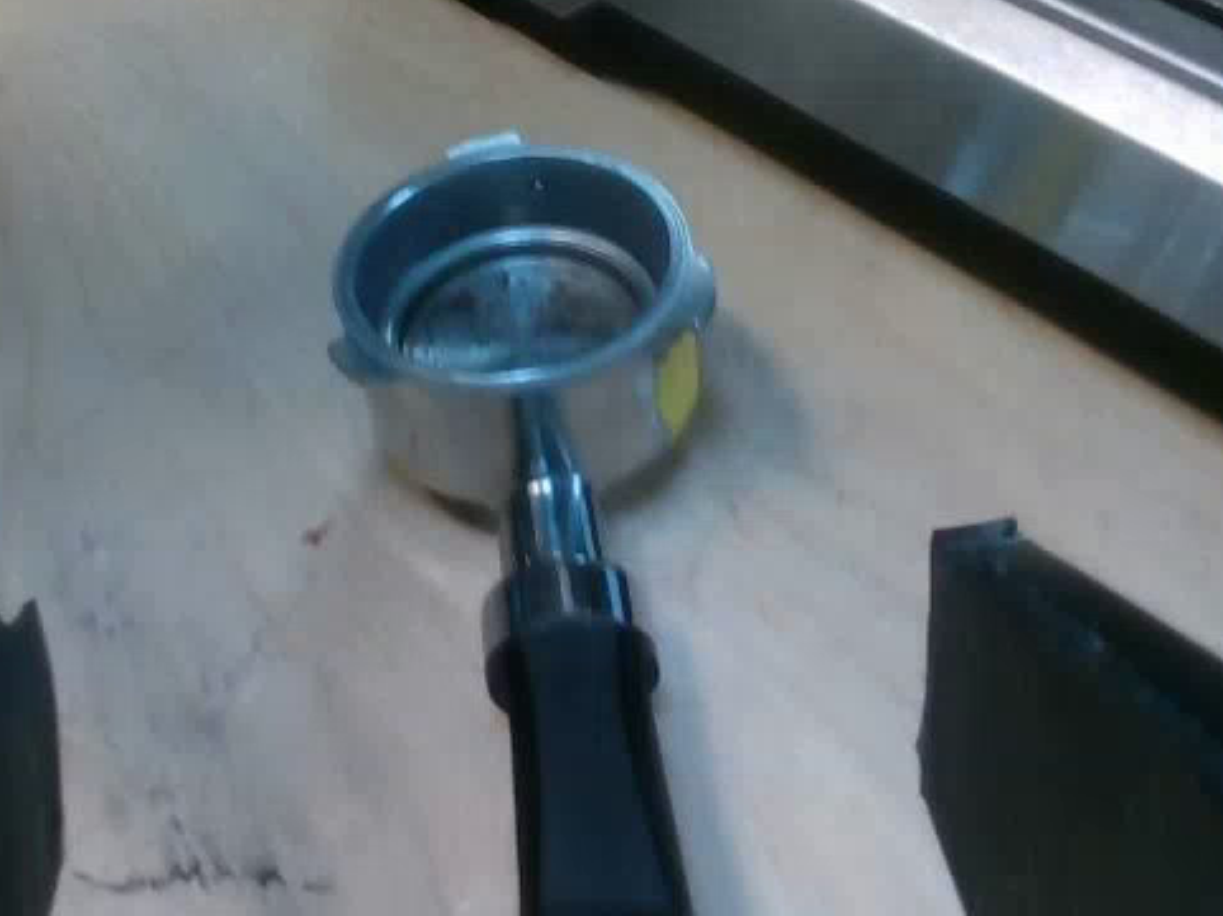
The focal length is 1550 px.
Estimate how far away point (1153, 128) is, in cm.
24.3
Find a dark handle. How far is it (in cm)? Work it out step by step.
Pixel: (572, 681)
Edge pixels: (512, 783), (661, 762)
Apparent span = √((661 − 512)² + (783 − 762)²) = 150 px
Physical span ≈ 2.1 cm
Distance from the camera = focal length × physical span ÷ apparent span = 1550 × 2.1 ÷ 150 = 21.7 cm
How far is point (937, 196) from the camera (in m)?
0.281
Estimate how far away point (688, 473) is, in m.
0.272
